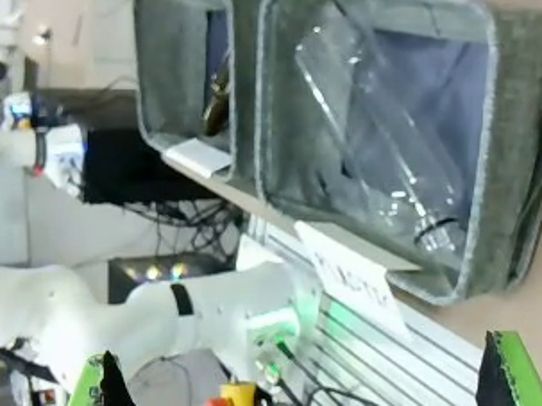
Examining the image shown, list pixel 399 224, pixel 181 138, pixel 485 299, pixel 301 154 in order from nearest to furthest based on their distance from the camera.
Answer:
1. pixel 485 299
2. pixel 399 224
3. pixel 301 154
4. pixel 181 138

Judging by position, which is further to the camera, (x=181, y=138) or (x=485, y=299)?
(x=181, y=138)

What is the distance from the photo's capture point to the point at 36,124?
2036 millimetres

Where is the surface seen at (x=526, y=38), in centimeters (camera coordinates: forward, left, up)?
(40.8, -17.3, 11.1)

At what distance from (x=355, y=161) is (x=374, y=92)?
7.5 centimetres

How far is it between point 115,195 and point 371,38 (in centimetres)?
145.3

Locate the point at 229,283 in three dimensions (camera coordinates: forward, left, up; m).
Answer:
(0.999, 0.064, -0.124)

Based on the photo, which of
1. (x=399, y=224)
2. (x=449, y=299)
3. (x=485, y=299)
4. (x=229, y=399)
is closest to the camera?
(x=449, y=299)

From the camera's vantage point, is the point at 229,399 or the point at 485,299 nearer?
the point at 485,299

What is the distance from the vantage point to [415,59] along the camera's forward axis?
22.77 inches

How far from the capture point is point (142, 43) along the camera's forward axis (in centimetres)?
89.6

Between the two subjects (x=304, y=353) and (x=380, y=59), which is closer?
(x=380, y=59)

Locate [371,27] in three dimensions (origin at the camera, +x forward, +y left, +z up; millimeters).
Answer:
(620, -98, 172)

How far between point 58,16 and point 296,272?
1.418 metres

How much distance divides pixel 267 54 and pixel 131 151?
138.2cm

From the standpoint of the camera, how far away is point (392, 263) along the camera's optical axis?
532 millimetres

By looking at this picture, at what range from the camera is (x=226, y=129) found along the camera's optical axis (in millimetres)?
883

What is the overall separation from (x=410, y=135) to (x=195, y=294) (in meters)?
0.485

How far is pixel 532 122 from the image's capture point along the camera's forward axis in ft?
1.424

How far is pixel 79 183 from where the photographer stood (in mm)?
1878

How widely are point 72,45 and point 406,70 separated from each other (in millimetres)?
1585

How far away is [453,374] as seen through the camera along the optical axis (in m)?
0.754

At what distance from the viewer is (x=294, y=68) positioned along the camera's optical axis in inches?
25.26
